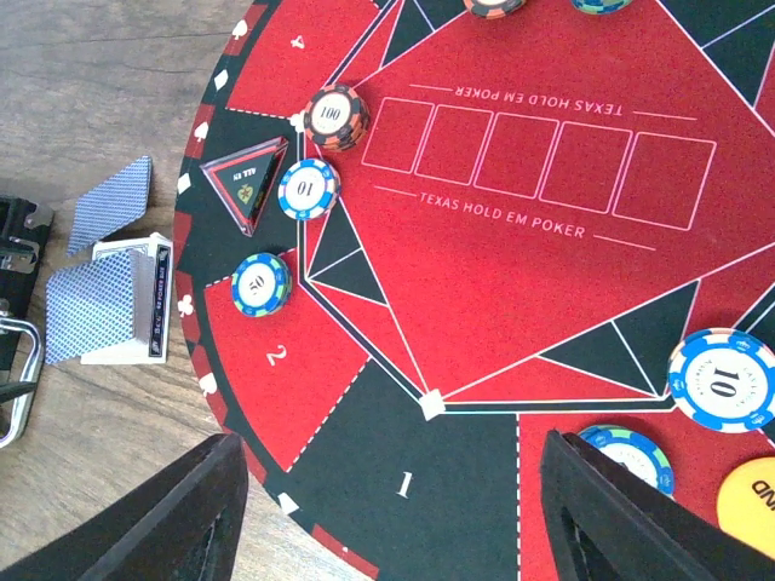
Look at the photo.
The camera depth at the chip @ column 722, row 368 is 19.3 cm.
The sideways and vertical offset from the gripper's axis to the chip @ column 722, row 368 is 13.7 cm to the right and 4.0 cm down.
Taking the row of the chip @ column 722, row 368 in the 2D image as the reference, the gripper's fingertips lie below it.
